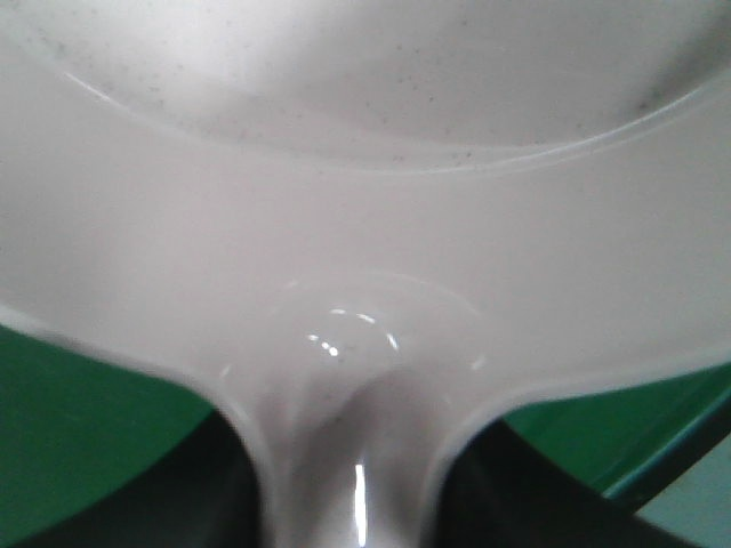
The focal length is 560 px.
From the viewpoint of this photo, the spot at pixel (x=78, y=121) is 11.3 cm away.
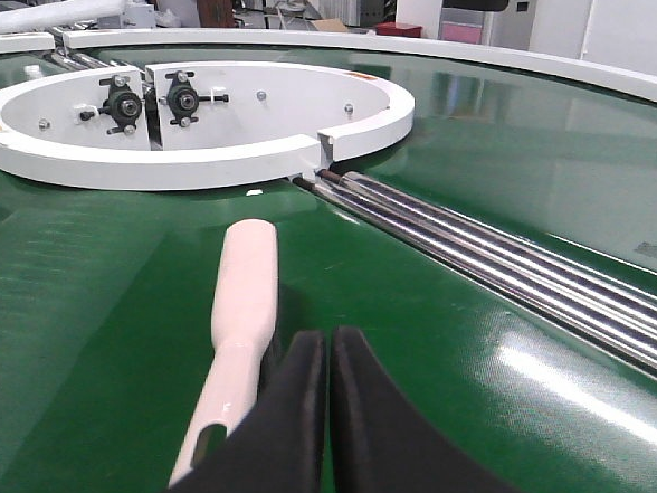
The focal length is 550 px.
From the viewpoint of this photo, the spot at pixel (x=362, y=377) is 9.6 cm away.
